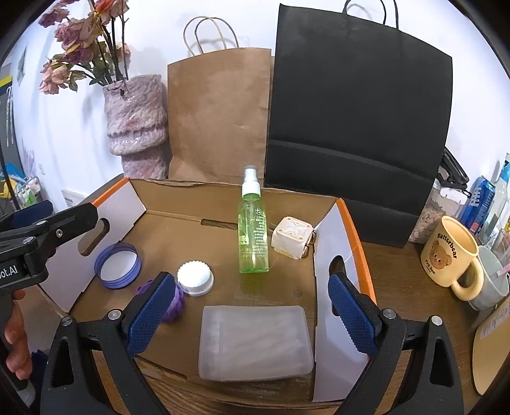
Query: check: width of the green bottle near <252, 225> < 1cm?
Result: no
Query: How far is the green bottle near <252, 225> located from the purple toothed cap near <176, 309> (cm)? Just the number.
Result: 12
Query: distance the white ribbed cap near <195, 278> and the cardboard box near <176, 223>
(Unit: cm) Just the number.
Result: 12
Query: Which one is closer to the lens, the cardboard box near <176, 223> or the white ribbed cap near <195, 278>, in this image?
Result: white ribbed cap
